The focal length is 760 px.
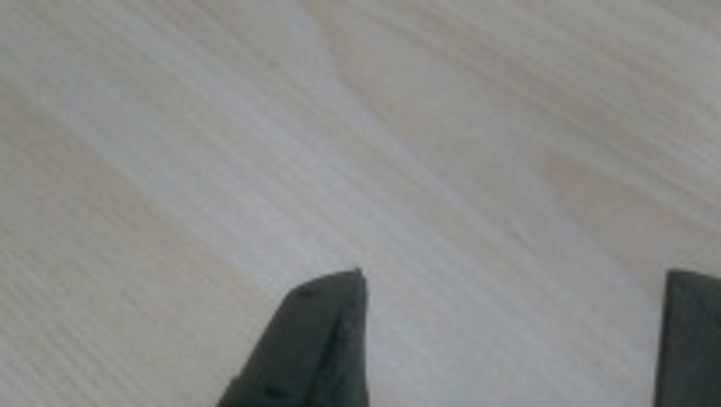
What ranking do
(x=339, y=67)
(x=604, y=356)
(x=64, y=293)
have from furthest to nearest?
1. (x=339, y=67)
2. (x=64, y=293)
3. (x=604, y=356)

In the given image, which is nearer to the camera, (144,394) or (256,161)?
(144,394)

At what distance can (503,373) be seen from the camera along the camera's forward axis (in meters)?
0.149

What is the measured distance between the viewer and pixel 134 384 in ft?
0.524

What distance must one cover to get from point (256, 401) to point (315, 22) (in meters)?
0.148

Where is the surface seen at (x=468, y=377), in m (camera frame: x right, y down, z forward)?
(0.022, 0.035, 0.150)

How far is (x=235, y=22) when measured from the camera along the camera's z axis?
0.209 meters

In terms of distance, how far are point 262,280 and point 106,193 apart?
46mm

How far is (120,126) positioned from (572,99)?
0.111 metres

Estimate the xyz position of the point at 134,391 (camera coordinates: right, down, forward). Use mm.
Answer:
(-46, 39, 159)

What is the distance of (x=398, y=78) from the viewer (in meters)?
0.192

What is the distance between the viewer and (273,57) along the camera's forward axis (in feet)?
0.660

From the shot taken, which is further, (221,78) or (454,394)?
(221,78)

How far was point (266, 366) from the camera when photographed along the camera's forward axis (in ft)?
0.261

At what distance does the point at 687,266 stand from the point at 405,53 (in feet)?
0.286

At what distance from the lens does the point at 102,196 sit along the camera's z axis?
186 mm

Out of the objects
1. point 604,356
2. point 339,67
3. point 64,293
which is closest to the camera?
point 604,356

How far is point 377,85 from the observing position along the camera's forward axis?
192mm

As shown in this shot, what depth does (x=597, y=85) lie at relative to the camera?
0.182 m

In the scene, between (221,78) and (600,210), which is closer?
(600,210)

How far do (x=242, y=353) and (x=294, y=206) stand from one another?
1.42 inches

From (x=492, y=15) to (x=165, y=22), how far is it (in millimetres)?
86

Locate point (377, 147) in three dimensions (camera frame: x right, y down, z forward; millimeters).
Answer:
(5, -13, 182)
